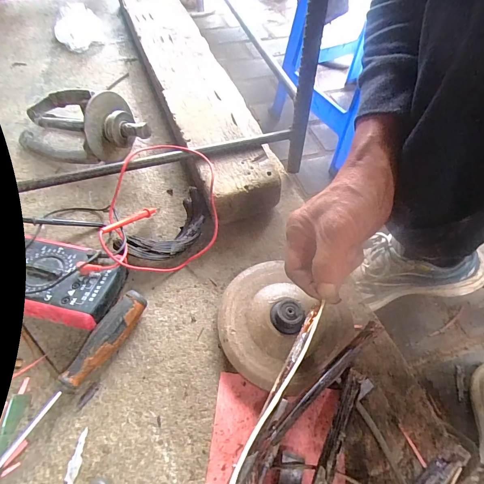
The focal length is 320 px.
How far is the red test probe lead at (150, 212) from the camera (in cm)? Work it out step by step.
Opposite edges: (79, 271), (208, 159)
Physical size ~ 20.8 cm
Size in the image = sqrt((208 - 79)**2 + (271 - 159)**2) = 171 px
Depth = focal length * physical size / size in the image = 320 * 20.8 / 171 = 38.9 cm
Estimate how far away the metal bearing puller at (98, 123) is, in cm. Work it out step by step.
Opposite edges: (20, 135), (150, 135)
Physical size ~ 19.5 cm
Size in the image = 150 - 20 = 130 px
Depth = focal length * physical size / size in the image = 320 * 19.5 / 130 = 48.0 cm
